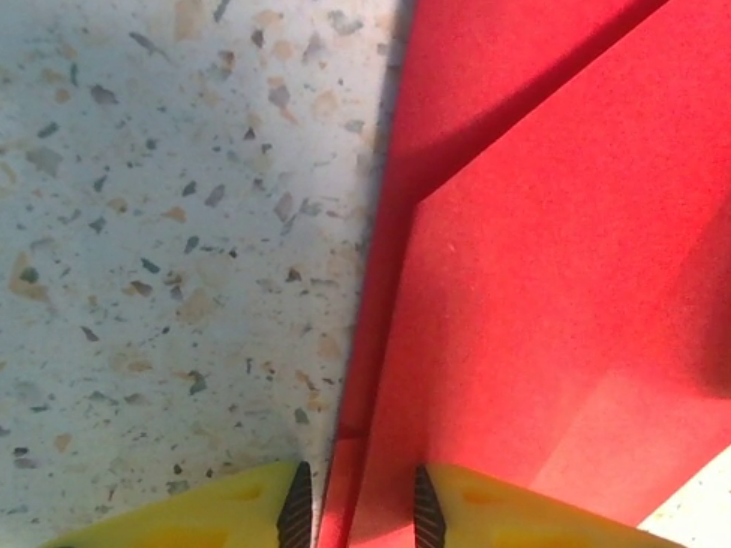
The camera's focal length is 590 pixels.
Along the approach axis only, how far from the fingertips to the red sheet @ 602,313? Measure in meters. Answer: ~0.017 meters
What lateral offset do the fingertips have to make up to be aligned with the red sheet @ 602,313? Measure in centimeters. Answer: right 4.0 centimeters
